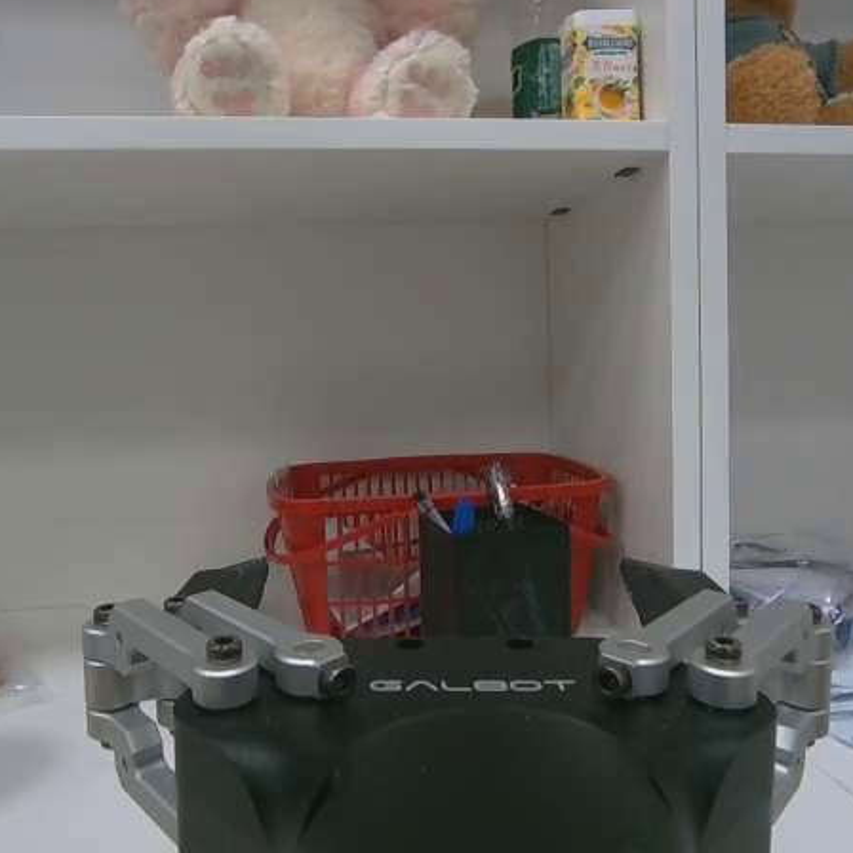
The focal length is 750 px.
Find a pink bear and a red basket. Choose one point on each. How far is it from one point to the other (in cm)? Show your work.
Pink bear: at (307, 25), depth ≈ 50.8 cm
Red basket: at (345, 524), depth ≈ 50.3 cm
Difference across the image ≈ 34.2 cm
Depth difference = 50.8 - 50.3 = 0.5 cm
Distance = sqrt(difference across the image^2 + depth difference^2) = sqrt(34.2^2 + 0.5^2) = 34.2 cm
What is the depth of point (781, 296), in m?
0.723
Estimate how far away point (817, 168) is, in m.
0.502
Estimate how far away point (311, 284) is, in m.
0.661
